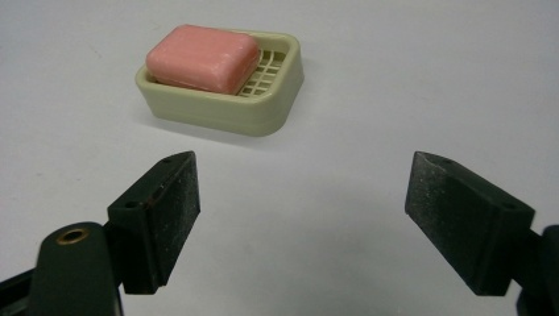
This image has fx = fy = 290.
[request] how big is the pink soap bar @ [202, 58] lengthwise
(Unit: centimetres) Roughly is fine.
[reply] 8 centimetres
